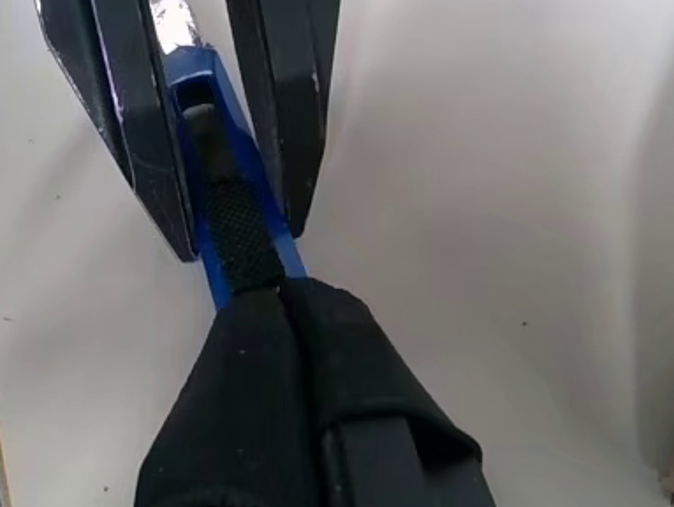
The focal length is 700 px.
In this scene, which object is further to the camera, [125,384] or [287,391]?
[125,384]

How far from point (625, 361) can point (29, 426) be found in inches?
3.89

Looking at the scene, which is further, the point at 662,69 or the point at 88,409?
the point at 662,69

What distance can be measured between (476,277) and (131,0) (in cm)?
7.4

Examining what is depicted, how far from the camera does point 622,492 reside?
0.108m

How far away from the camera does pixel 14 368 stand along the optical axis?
11.6 centimetres

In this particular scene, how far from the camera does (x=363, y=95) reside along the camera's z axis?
146 mm

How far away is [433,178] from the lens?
0.444 ft

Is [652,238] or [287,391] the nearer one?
[287,391]

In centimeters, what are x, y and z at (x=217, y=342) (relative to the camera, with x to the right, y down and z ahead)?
(-1.3, 1.0, 7.4)

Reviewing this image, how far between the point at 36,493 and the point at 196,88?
0.073 metres

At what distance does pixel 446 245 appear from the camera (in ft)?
0.420

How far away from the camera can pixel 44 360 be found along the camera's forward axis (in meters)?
0.116

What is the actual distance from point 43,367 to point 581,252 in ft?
0.319

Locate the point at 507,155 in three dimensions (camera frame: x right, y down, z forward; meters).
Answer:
(0.032, -0.019, 0.138)

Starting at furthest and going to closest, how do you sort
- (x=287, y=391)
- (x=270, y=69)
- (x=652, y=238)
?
(x=652, y=238)
(x=270, y=69)
(x=287, y=391)

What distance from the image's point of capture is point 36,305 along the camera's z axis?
0.122 m

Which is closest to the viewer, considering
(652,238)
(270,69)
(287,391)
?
(287,391)

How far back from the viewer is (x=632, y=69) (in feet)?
0.489

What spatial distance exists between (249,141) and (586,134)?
2.67 inches

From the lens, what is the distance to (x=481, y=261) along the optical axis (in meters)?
0.127

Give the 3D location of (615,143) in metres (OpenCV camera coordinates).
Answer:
(0.053, -0.021, 0.139)
